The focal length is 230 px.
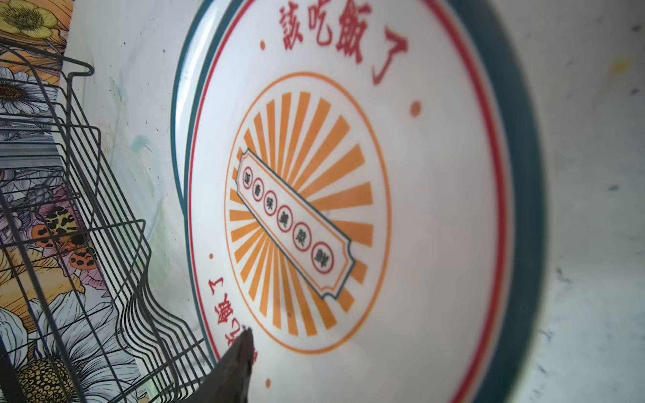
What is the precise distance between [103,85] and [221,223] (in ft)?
0.879

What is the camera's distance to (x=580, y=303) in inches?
3.43

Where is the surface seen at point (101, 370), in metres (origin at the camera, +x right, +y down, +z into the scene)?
(-0.496, 0.339, 0.520)

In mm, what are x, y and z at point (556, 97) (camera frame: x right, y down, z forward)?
(84, -38, 79)

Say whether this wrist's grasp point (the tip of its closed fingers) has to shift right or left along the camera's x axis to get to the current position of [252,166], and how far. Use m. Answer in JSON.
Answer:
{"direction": "left", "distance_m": 0.040}

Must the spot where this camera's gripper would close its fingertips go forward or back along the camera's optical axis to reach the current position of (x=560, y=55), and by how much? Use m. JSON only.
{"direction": "back", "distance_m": 0.018}

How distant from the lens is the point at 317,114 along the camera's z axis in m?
0.112

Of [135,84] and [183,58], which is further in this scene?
[135,84]

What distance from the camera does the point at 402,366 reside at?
7.0cm

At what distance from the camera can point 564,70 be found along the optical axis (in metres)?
0.076

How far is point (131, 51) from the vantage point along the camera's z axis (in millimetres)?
231

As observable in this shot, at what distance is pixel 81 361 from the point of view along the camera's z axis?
1.642 ft

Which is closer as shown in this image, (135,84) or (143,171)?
(135,84)

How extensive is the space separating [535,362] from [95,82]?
0.490 metres

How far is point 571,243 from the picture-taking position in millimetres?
85

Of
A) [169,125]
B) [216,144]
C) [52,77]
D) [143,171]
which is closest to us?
[216,144]

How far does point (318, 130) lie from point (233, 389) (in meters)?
0.105

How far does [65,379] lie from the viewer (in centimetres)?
47.7

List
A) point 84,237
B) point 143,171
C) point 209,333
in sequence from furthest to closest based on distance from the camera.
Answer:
point 84,237, point 143,171, point 209,333

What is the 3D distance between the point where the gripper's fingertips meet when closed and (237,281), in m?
0.106

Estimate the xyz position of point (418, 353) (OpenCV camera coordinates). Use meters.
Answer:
(0.056, 0.072, 0.123)

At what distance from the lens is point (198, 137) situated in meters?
0.192

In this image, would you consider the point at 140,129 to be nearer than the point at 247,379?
No

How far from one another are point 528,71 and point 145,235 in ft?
1.316

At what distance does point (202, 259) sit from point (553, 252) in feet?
0.758

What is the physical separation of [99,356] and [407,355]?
72.2 cm

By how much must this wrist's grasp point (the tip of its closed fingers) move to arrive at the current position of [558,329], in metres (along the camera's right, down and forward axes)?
(0.101, -0.006, -0.002)
